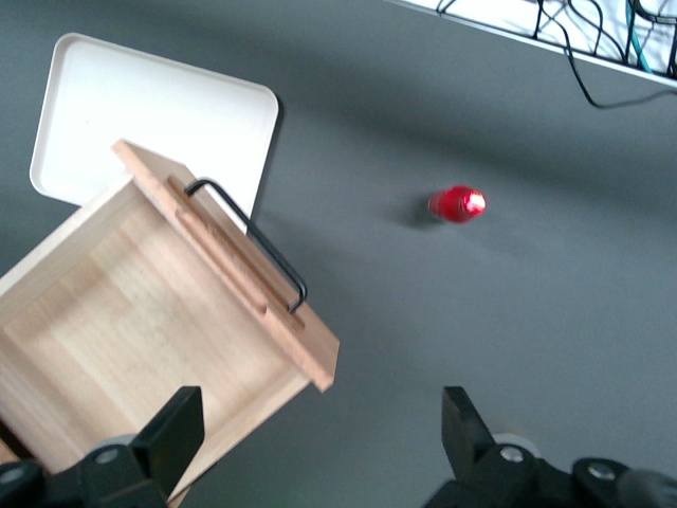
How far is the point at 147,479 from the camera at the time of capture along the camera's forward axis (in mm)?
81

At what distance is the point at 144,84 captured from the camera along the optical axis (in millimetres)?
671

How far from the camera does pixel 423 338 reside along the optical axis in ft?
2.270

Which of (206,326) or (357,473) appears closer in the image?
(206,326)

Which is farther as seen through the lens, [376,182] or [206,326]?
[376,182]

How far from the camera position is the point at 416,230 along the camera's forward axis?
2.217 ft

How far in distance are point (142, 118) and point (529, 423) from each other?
838 millimetres

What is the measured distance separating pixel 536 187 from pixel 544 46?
224 mm

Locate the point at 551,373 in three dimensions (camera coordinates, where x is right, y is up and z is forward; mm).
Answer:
(354, -202, 688)

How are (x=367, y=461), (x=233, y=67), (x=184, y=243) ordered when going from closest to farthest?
(x=184, y=243), (x=233, y=67), (x=367, y=461)

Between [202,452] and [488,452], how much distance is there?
424 mm

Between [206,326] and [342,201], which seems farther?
[342,201]

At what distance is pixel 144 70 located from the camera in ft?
2.195

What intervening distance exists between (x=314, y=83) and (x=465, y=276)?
40.4 cm

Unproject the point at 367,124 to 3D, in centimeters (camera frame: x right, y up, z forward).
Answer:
(3.9, 21.2, 66.4)

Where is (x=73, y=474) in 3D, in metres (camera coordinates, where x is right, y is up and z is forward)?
(-0.065, -0.053, 0.097)

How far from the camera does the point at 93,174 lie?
68.8 centimetres

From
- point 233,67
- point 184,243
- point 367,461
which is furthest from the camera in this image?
point 367,461

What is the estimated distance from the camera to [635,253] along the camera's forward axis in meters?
0.665

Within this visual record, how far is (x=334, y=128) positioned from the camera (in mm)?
667

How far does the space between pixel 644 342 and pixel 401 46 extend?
0.635 meters

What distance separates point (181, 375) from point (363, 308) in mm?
310

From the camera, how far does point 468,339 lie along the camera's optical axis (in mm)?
689
